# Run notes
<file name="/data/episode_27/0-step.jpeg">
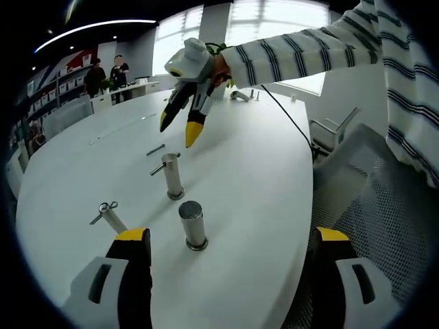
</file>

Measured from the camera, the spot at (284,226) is one hundred seventy-seven millimetres away.
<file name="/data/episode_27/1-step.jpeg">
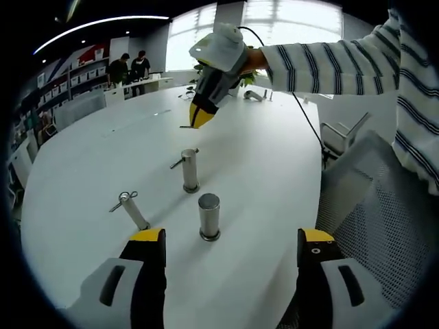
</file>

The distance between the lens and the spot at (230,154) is three hundred twelve millimetres.
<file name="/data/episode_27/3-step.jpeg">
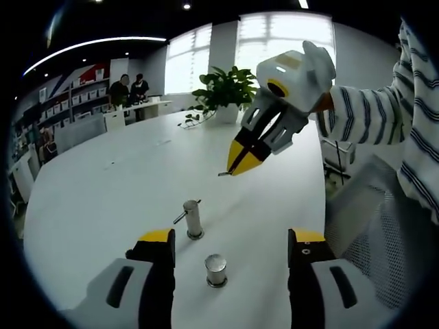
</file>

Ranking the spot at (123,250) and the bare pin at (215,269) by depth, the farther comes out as the spot at (123,250).
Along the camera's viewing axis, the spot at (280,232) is two hundred eighteen millimetres out.
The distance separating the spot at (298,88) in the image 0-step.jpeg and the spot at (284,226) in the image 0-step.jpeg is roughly two thousand three hundred thirty-seven millimetres.
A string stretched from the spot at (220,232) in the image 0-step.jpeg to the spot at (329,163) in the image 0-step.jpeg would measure two hundred sixty-one millimetres.
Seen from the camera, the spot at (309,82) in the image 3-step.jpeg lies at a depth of one hundred six millimetres.
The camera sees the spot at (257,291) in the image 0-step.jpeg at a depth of one hundred seven millimetres.
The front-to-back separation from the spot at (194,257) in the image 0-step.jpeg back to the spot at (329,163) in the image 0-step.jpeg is one hundred twenty-six millimetres.
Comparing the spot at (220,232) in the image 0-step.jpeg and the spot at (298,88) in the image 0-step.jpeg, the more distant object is the spot at (298,88) in the image 0-step.jpeg.
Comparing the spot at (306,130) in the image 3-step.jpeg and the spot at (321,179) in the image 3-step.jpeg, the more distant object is the spot at (306,130) in the image 3-step.jpeg.
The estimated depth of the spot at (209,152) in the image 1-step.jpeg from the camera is three hundred seven millimetres.
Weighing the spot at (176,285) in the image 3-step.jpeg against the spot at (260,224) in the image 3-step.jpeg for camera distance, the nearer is the spot at (176,285) in the image 3-step.jpeg.
